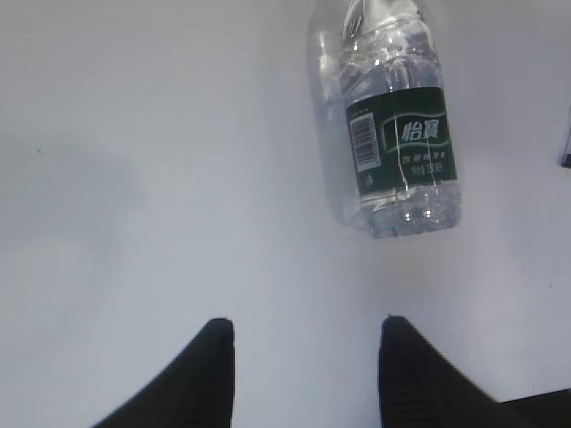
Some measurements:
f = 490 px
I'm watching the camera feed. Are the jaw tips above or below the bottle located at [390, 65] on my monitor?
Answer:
The jaw tips appear below the bottle located at [390, 65] in the 2D image.
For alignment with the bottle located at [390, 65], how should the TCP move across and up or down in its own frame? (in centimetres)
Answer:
To line the gripper up with the bottle located at [390, 65] in its own frame, it should move 4.9cm to the right and 5.6cm up.
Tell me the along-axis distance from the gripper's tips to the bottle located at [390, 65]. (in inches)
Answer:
To be level with the bottle located at [390, 65], the gripper must still advance 7.6in.
